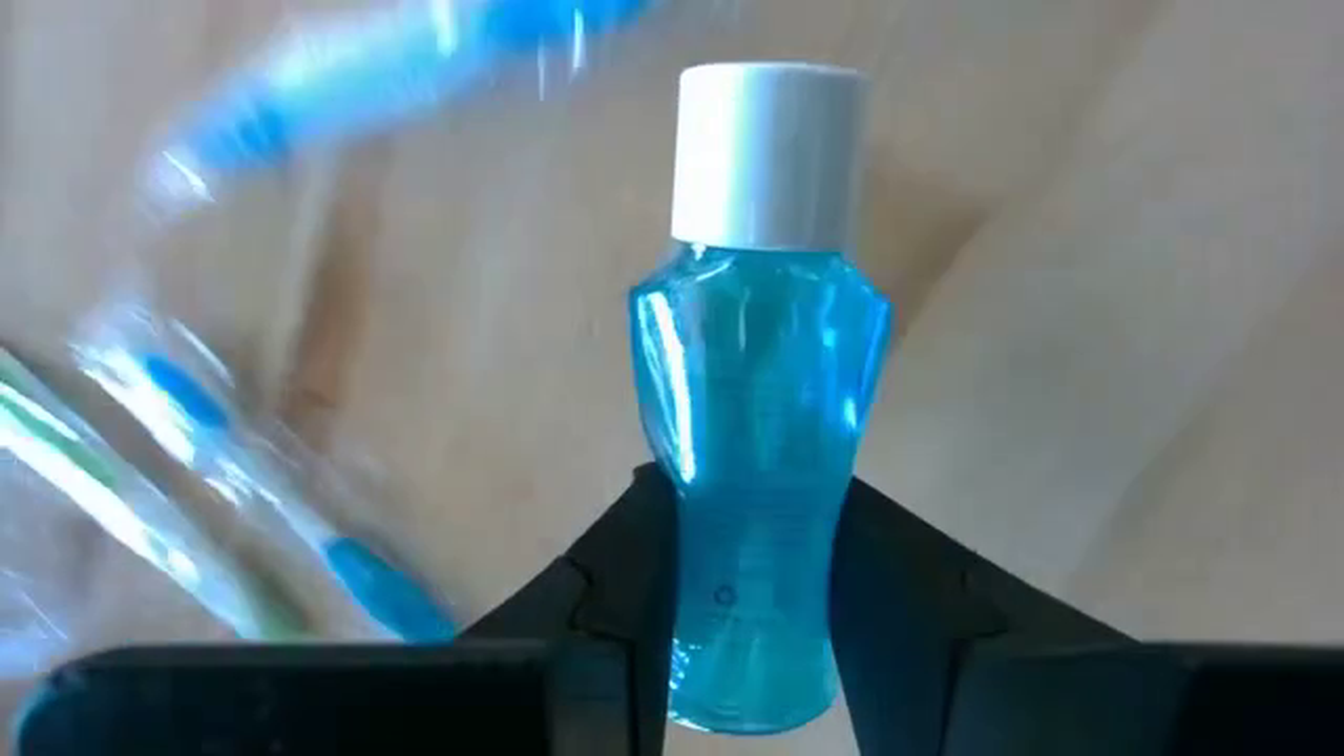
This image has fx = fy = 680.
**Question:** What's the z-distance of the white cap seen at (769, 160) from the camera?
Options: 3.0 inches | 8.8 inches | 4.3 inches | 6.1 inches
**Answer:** 3.0 inches

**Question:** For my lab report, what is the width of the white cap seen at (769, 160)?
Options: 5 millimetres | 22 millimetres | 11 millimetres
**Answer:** 22 millimetres

